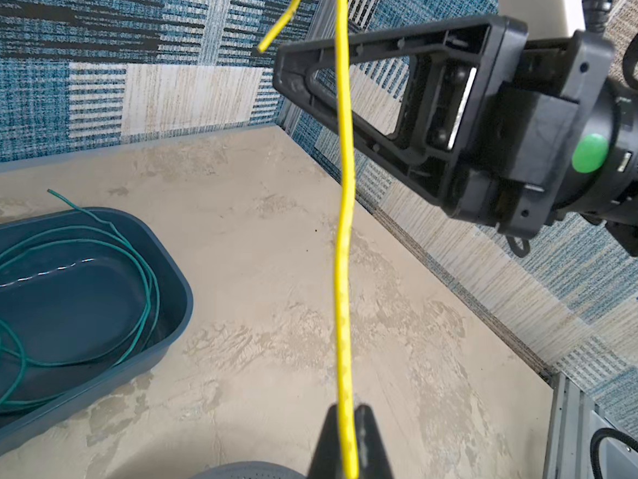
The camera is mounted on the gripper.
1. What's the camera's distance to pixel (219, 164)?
24.9 in.
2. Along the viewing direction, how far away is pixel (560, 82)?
4.2 in.
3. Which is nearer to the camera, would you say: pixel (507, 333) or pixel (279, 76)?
Pixel (279, 76).
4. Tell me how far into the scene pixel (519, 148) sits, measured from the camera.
4.5 in.
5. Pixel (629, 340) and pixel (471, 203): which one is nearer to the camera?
Pixel (471, 203).
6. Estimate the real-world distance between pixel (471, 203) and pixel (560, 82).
1.8 in.
